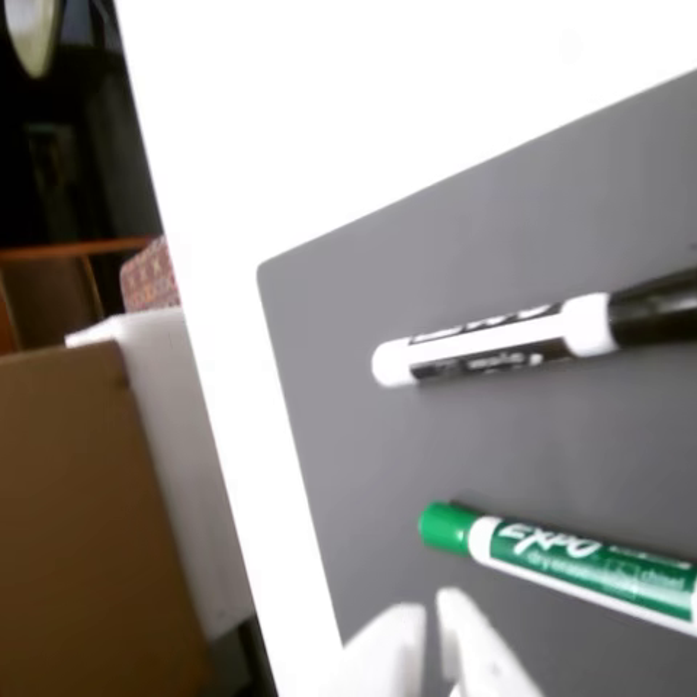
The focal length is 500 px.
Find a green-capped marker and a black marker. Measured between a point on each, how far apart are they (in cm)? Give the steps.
Green-capped marker: at (603, 564), depth: about 15.0 cm
Black marker: at (562, 336), depth: about 14.1 cm
Gap across the image: about 6.9 cm
Depth gap = 15.0 - 14.1 = 0.9 cm
Straight-line distance = sqrt(gap across the image^2 + depth gap^2) = sqrt(6.9^2 + 0.9^2) = 7.0 cm
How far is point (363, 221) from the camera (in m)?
0.21
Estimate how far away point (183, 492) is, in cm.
61.1
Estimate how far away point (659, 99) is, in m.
0.13
